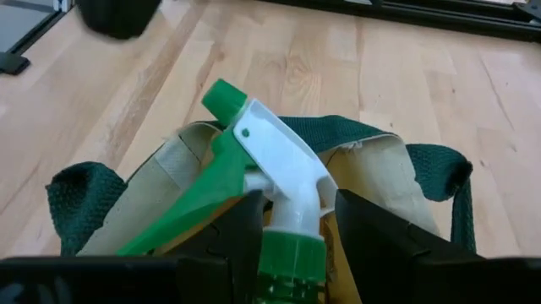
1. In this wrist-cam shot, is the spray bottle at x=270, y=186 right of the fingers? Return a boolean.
false
